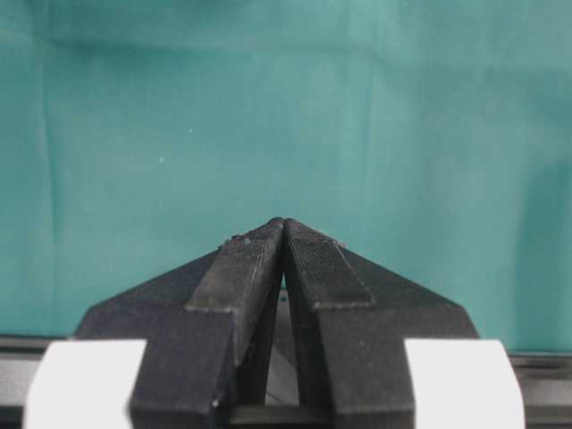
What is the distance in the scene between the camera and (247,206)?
45.1 centimetres

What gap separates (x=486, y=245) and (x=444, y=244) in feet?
0.115

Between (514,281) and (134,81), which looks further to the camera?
(514,281)

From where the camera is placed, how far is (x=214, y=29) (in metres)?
0.425

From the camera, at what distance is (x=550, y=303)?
0.476m

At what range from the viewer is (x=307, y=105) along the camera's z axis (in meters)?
0.438

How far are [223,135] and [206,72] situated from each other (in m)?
0.049

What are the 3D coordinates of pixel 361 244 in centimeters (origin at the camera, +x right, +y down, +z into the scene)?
(6.9, 2.7, 46.1)

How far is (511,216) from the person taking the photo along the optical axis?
461 millimetres

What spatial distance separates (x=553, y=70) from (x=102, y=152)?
35.6cm

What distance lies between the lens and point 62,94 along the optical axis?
1.409 feet

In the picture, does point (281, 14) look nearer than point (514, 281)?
Yes

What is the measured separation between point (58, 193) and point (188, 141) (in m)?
0.109

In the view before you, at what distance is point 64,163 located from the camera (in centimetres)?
43.9

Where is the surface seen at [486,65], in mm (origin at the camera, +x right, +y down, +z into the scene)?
(163, -112, 437)

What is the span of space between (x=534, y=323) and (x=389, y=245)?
144 mm

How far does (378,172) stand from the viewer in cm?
45.0

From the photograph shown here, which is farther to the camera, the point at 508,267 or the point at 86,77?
the point at 508,267

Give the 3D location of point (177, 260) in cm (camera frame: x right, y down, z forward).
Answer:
(-7.9, 4.0, 45.8)

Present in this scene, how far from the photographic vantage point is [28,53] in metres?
0.423

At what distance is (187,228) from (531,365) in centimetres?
30.9
